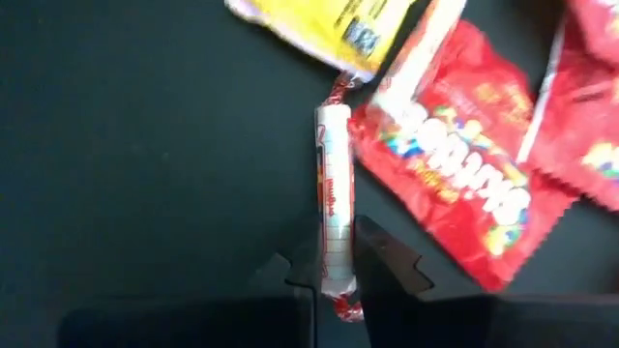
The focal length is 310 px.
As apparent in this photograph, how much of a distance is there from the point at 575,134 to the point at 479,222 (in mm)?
49

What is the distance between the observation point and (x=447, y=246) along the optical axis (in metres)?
0.110

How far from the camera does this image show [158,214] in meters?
0.109

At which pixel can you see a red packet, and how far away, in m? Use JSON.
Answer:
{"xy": [455, 184], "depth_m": 0.110}

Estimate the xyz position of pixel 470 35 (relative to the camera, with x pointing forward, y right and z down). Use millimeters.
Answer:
(122, 61, -55)

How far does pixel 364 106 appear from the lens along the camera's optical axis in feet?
0.370

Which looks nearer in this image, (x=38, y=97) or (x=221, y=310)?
(x=221, y=310)

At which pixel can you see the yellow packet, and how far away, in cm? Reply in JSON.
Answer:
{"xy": [324, 23], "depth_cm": 11.3}

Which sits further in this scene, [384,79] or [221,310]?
[384,79]

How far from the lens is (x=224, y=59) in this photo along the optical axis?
0.386 ft

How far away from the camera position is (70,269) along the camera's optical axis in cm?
10.5

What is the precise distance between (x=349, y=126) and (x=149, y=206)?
2.95 inches

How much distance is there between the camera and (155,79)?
115 millimetres

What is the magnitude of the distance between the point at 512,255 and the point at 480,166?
3.4 centimetres

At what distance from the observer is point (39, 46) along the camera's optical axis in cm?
11.4

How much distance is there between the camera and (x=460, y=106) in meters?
0.114

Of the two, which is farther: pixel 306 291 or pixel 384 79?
pixel 384 79

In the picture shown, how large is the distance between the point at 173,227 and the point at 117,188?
2.4cm

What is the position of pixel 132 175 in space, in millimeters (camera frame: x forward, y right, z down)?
(110, -64, 0)
